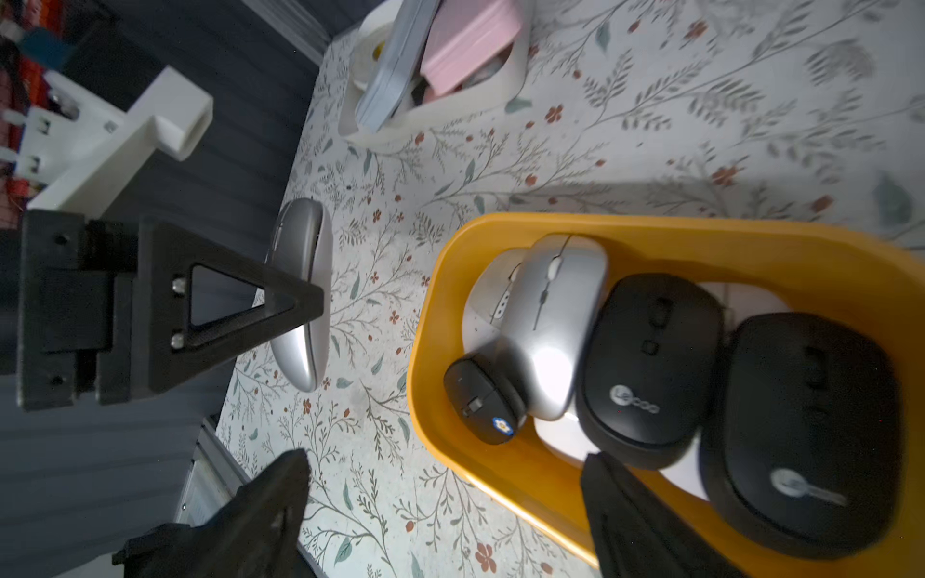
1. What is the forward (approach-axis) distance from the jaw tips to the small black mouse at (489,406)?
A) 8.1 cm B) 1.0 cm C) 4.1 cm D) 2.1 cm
A
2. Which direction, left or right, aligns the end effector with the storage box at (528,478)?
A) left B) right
B
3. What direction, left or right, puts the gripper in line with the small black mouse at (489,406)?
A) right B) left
A
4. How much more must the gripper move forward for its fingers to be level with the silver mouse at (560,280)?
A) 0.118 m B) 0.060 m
A
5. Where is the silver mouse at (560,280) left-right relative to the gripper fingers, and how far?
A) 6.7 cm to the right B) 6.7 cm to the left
A
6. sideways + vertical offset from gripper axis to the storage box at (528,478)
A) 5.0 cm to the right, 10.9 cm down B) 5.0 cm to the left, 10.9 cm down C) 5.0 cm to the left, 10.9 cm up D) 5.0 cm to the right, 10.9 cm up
A
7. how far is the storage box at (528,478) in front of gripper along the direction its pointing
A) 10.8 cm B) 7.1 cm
B
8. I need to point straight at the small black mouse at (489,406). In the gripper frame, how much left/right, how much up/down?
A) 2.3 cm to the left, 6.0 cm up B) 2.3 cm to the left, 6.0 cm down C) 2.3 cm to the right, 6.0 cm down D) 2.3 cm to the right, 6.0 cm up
C
